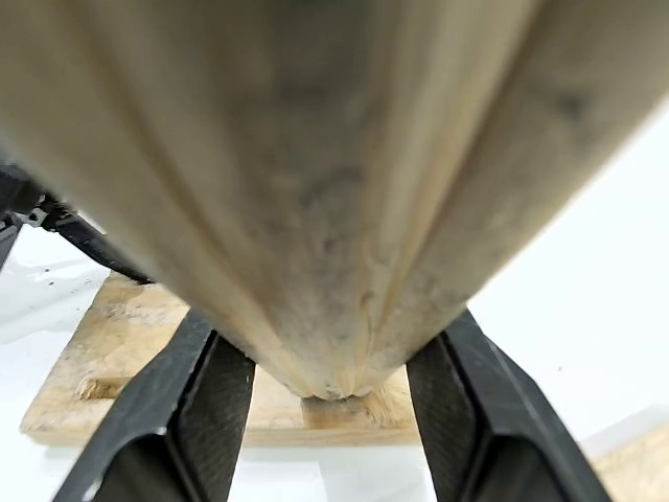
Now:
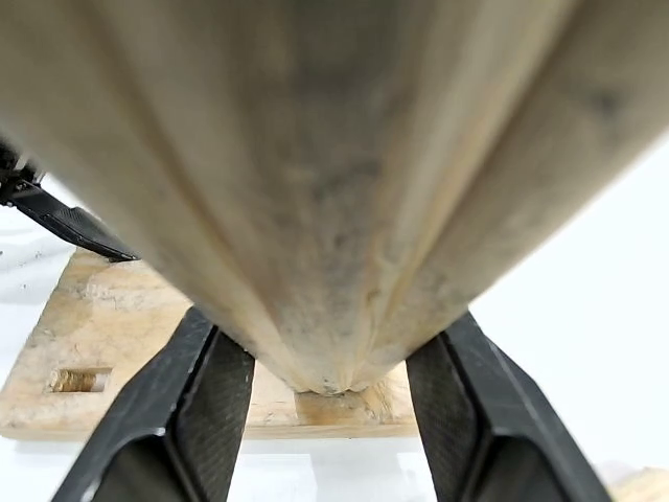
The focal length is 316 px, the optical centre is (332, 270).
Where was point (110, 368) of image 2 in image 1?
hidden
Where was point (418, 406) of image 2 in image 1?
on the gripper
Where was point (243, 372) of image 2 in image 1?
on the gripper
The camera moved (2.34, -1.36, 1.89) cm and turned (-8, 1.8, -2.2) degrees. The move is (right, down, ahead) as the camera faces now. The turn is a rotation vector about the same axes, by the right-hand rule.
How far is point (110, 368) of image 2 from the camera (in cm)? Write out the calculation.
Same point in image 1: hidden, so can't triangulate
Estimated depth ≈ 12.7 cm
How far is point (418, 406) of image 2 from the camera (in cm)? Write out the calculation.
Same point in image 1: it moves with the camera, so can't triangulate
Estimated depth ≈ 7.4 cm
